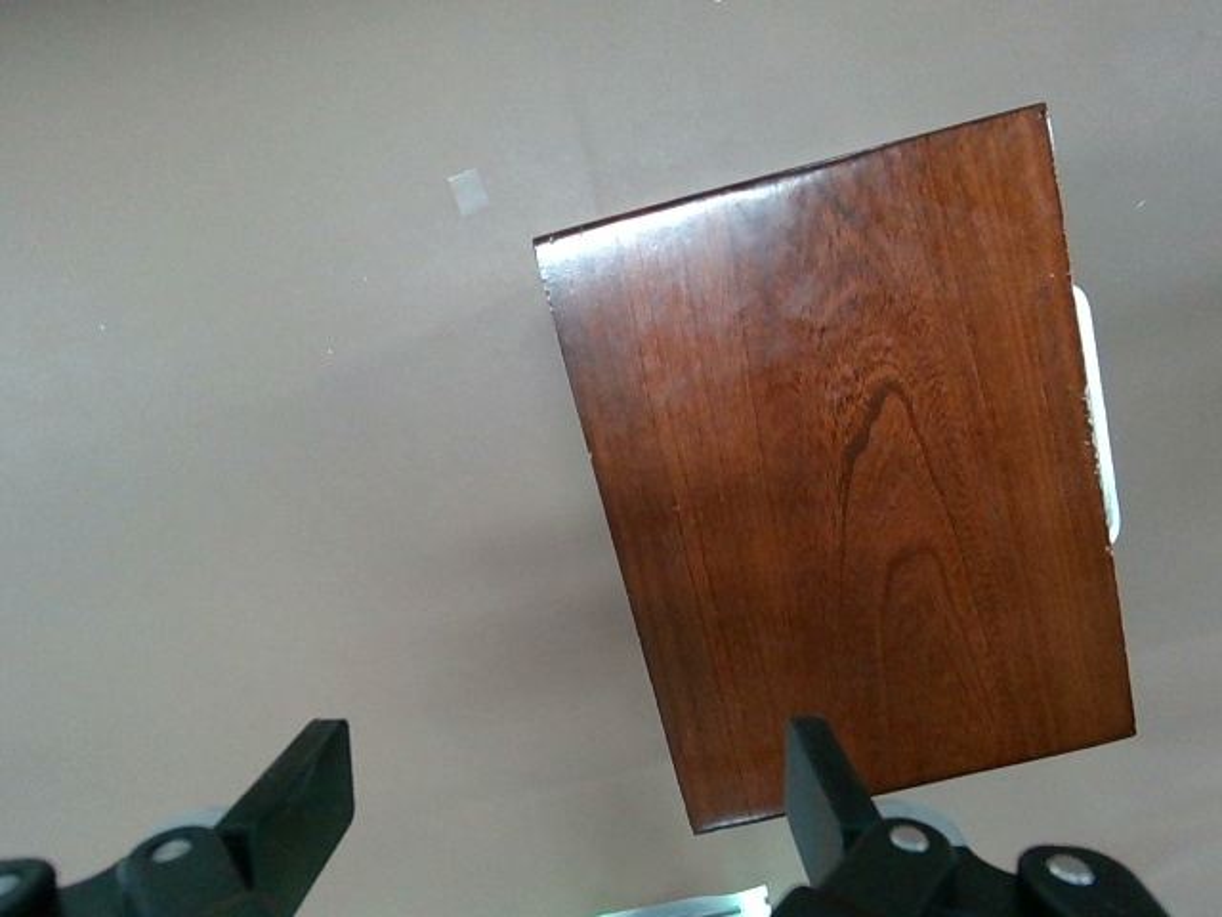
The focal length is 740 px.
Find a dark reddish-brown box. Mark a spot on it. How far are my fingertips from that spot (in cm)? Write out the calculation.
Where the fingertips would meet: at (570, 746), depth ≈ 16.4 cm
Dark reddish-brown box: at (860, 461), depth ≈ 38.4 cm
Forward = object depth - fingertip depth = 38.4 - 16.4 = 22.0 cm
Right of the fingertips ≈ 13.7 cm
Down from the fingertips ≈ -6.5 cm
Total distance = sqrt(forward^2 + right^2 + down^2) = sqrt(22.0^2 + 13.7^2 + (-6.5)^2) = 26.7 cm
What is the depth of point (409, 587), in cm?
62.2
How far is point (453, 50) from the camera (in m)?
0.546
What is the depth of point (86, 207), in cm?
57.1
